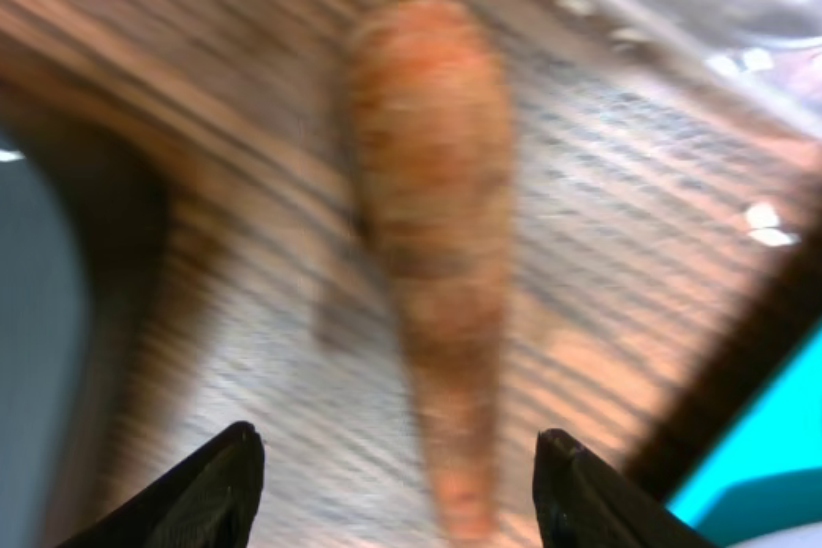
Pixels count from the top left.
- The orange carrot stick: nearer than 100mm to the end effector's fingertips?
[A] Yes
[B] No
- [A]
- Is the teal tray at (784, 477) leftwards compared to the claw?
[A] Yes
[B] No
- [B]
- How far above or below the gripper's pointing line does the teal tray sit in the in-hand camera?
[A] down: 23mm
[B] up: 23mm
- [A]
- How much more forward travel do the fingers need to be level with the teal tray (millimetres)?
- 14mm
